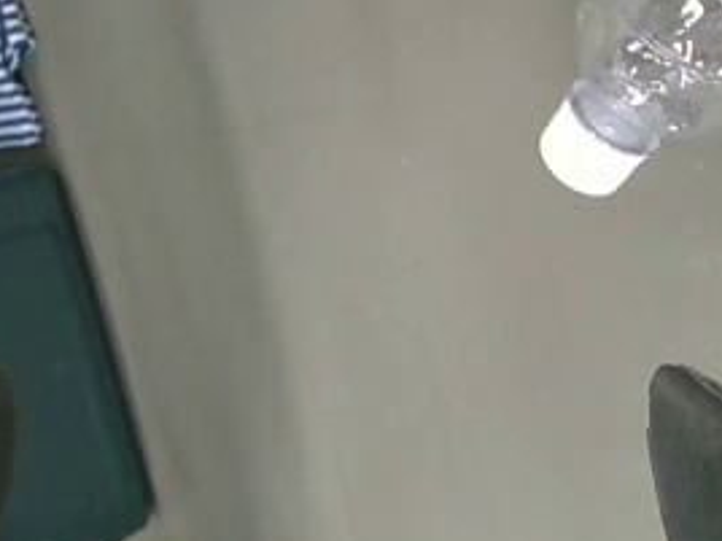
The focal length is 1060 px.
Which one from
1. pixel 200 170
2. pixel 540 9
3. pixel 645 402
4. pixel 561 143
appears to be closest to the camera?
pixel 561 143

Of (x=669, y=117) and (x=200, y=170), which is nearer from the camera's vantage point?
(x=669, y=117)

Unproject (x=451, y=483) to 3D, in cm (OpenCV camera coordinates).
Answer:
(4.2, 9.9, 49.6)

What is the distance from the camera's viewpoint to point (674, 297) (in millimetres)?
374

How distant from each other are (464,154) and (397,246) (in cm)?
6.4

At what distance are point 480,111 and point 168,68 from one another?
8.19 inches

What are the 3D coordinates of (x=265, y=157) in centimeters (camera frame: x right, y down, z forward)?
(-4.7, -5.6, 51.5)

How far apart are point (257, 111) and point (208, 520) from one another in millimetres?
296

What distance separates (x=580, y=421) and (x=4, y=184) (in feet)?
1.276

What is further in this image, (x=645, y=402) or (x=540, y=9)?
(x=645, y=402)

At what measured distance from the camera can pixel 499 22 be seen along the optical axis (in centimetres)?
38.9

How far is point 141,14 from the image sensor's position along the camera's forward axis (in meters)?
0.552

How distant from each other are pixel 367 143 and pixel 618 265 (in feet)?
0.422

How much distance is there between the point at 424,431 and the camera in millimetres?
497

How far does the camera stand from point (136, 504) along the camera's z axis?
71.5cm

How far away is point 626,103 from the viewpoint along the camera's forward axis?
0.308 m

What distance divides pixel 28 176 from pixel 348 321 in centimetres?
25.9

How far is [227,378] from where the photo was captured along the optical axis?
1.992ft

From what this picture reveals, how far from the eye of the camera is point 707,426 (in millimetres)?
126

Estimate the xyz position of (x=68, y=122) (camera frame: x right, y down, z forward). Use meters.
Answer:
(-0.179, -0.091, 0.644)

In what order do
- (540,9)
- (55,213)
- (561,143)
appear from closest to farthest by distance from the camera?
(561,143) < (540,9) < (55,213)

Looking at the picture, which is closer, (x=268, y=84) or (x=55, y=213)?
(x=268, y=84)

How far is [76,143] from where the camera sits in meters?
0.647
